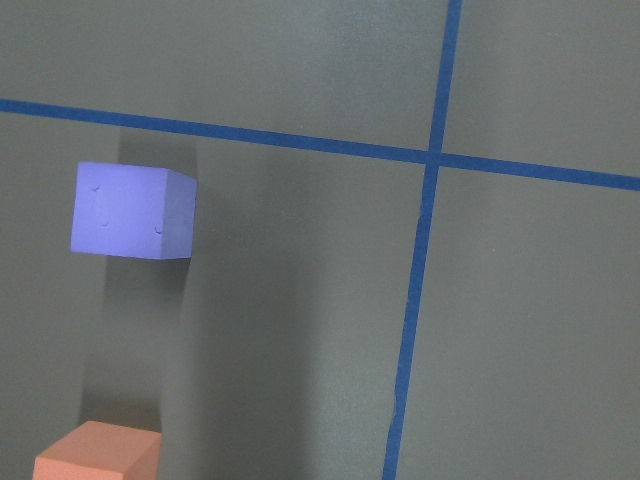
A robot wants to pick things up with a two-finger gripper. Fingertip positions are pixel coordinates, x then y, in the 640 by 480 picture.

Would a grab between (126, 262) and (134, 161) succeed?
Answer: Yes

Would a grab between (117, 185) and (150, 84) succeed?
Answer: No

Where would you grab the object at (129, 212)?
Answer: [[130, 266], [154, 158]]

